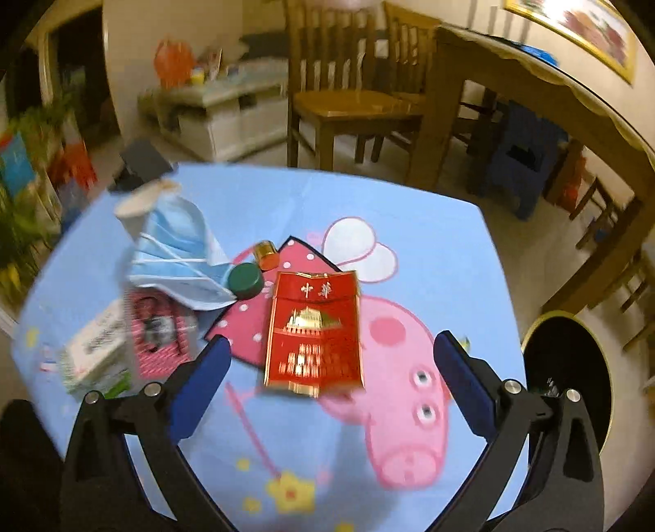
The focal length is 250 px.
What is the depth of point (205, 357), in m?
0.083
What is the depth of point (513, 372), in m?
0.164
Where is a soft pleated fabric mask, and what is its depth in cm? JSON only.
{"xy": [180, 254], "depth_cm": 15.1}
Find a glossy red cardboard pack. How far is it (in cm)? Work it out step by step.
Position in the image: (315, 332)
Opposite edges: (268, 335), (358, 334)
Size in the image = √((358 - 268)² + (335 - 334)²) = 90 px
True size ≈ 6.1 cm
Distance = focal length × true size / size in the image = 250 × 6.1 / 90 = 16.9 cm
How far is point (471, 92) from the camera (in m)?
1.368
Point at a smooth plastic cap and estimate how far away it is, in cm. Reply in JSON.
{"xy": [245, 280], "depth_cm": 19.7}
